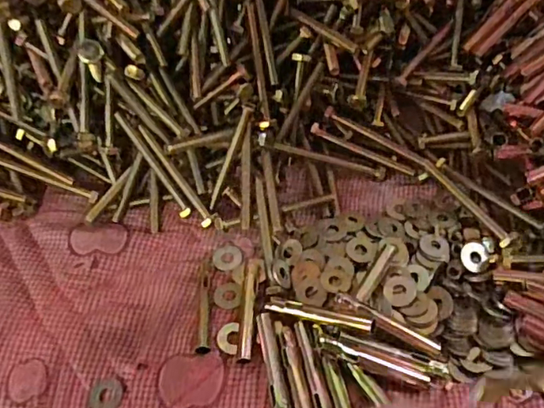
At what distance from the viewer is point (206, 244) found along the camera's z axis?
14.51 inches

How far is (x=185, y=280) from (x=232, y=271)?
3.0 cm

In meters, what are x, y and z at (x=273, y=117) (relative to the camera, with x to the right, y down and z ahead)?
(0.001, -0.063, 0.396)

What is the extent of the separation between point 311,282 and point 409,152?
0.130 meters

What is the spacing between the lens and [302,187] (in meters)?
0.400

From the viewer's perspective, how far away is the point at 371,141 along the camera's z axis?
0.397 meters

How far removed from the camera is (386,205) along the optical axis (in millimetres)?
376

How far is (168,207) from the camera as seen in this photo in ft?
1.284

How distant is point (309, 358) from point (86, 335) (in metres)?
0.136

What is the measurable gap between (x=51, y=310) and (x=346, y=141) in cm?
23.1

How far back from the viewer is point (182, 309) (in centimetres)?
33.3

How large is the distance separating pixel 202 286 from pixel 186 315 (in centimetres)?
2.0

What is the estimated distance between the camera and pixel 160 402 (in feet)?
0.979

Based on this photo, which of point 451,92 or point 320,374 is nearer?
point 320,374

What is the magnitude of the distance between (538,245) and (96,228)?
0.294 meters

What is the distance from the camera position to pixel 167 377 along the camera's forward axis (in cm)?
30.6

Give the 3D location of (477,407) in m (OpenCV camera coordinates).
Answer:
(0.113, 0.112, 0.283)

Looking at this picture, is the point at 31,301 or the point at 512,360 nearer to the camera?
the point at 512,360

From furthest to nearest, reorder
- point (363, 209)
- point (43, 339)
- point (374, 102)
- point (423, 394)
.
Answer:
point (374, 102), point (363, 209), point (43, 339), point (423, 394)

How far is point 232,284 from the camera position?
0.343 m

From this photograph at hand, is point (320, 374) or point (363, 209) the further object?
point (363, 209)

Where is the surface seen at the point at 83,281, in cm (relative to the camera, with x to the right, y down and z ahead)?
(-12.0, 5.0, 35.1)

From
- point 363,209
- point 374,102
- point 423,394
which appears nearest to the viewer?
point 423,394
